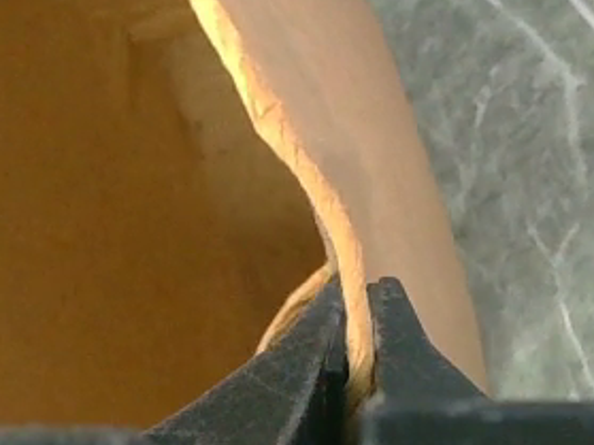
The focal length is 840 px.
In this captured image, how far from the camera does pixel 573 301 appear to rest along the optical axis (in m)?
0.46

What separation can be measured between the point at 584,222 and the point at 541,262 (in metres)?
0.03

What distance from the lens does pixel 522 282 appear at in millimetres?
463

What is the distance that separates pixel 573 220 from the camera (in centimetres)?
46.5

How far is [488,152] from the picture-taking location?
484mm

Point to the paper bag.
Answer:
[277, 92]

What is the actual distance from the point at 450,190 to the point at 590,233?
0.276 feet

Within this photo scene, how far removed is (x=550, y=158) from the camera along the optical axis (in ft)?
1.56

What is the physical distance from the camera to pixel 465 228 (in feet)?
1.56

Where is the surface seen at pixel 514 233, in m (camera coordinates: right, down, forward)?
(0.125, 0.006, 0.470)

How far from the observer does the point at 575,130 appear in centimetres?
47.6

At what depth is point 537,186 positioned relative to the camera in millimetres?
474

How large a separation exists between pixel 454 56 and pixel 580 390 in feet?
0.69

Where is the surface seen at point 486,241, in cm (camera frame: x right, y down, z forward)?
(10.9, 1.1, 47.2)
